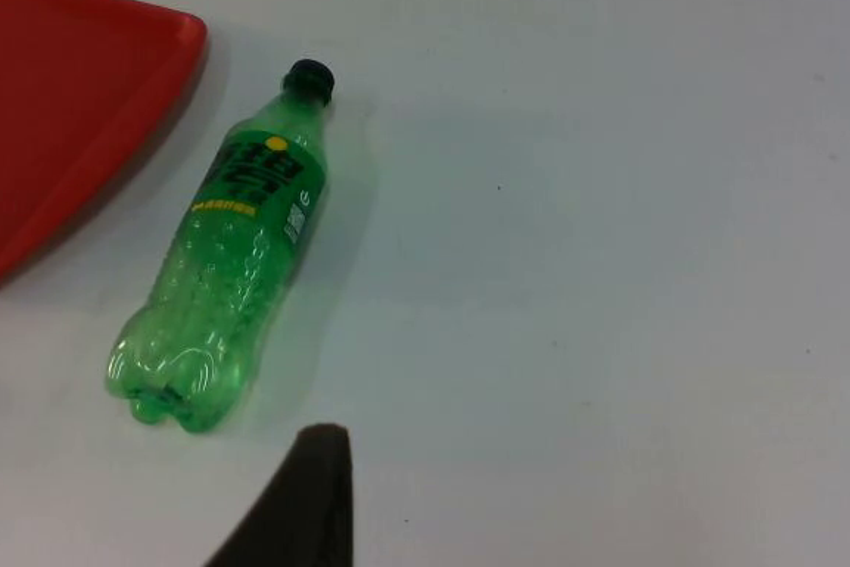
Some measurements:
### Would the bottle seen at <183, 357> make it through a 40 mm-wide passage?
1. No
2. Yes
1.

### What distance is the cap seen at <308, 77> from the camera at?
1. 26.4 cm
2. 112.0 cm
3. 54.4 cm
3.

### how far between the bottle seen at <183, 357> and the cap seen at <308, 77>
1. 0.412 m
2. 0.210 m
2.

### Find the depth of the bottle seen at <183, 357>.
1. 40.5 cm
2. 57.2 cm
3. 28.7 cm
1.

